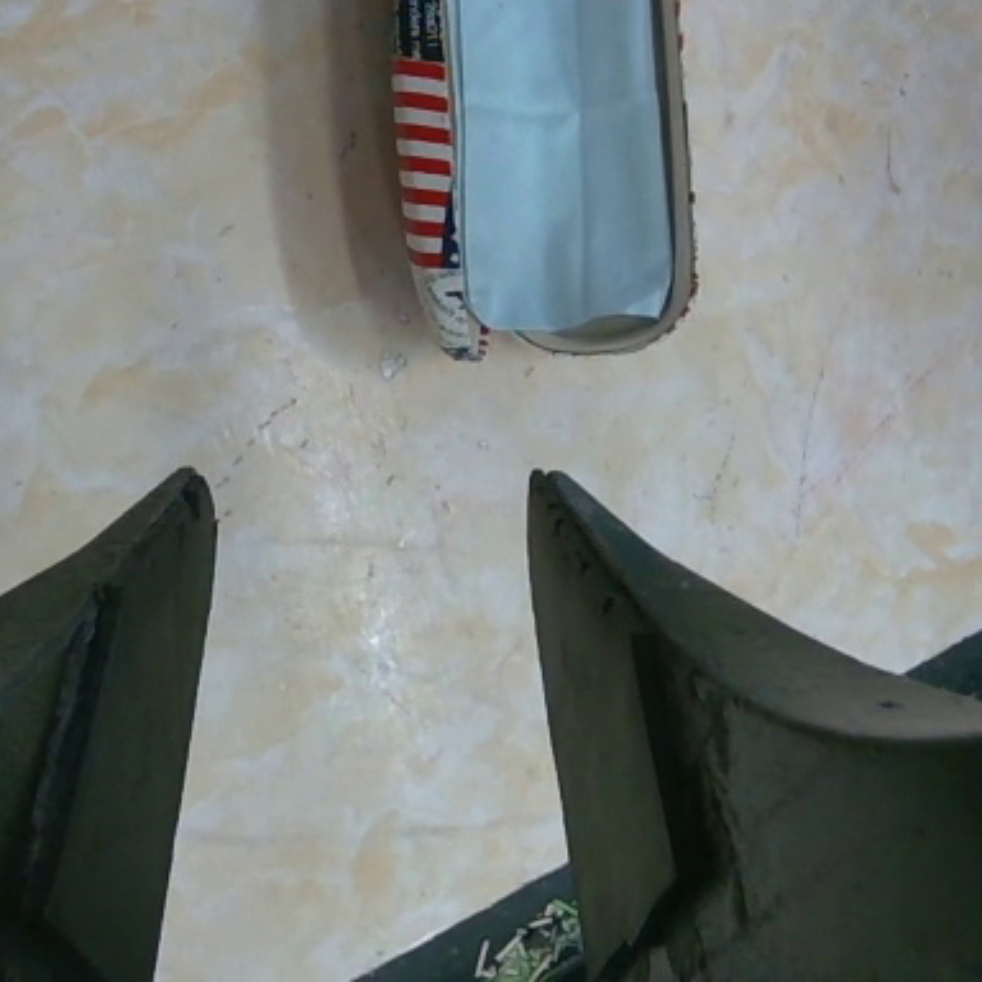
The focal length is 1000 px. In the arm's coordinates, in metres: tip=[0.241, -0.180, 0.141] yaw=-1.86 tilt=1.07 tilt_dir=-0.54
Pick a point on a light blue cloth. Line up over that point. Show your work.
Light blue cloth: at (561, 149)
Going straight down, the gripper lands at: (185, 505)
Gap right in the image ~ 0.109 m
Gap up in the image ~ 0.108 m
Image right, in the arm's axes = (cos(yaw), sin(yaw)) = (cos(-1.86), sin(-1.86)) = (-0.285, -0.958)
Image up, in the arm's axes = (-sin(yaw), cos(yaw)) = (0.958, -0.285)
Move = gap right * image right + gap up * image up = 0.109 * (-0.285, -0.958) + 0.108 * (0.958, -0.285) = (0.072, -0.135) m
Target = tip + move = (0.241, -0.180) + (0.072, -0.135) = (0.313, -0.315) m
Length of the move = sqrt(0.072**2 + (-0.135)**2) = 0.153 m
Lined up already (within 0.02 m)? 0.153 >= 0.02, so no
